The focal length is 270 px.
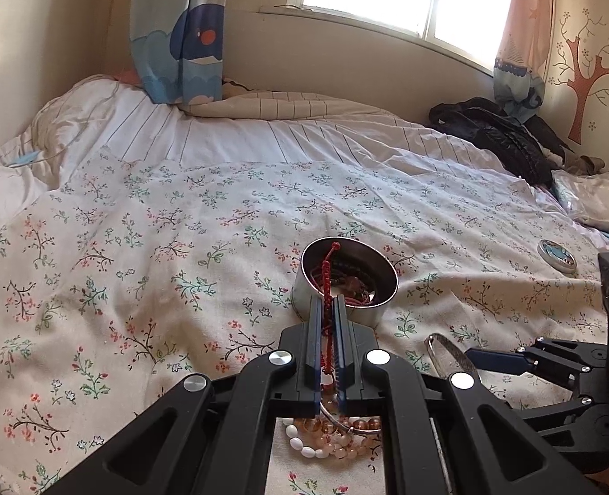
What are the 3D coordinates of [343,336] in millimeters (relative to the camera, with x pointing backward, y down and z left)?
(-91, 31, -13)

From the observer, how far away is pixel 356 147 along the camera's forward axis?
0.69m

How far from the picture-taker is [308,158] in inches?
23.92

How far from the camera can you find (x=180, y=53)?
0.65m

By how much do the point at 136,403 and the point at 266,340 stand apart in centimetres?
12.9

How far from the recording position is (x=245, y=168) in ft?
1.74

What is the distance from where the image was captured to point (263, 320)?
24.4cm

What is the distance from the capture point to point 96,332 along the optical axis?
198 millimetres

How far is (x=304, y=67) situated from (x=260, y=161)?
0.62 m

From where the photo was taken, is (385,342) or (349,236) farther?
(349,236)

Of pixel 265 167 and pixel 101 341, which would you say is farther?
pixel 265 167

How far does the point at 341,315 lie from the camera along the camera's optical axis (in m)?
0.10

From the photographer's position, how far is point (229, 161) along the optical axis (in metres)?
0.56

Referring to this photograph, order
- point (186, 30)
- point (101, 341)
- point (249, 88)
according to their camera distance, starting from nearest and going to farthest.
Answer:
1. point (101, 341)
2. point (186, 30)
3. point (249, 88)

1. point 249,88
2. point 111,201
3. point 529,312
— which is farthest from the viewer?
point 249,88

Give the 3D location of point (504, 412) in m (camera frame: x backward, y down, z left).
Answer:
(-0.047, 0.044, -0.050)

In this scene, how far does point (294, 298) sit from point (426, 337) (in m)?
0.14

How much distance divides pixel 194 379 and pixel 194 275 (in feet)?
0.68

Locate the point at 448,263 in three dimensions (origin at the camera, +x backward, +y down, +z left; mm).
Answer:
(-323, 22, -187)

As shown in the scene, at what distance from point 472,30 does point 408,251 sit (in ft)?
4.86

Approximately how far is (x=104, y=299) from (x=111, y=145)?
0.42m

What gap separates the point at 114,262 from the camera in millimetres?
260

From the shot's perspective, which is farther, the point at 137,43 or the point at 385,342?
the point at 137,43
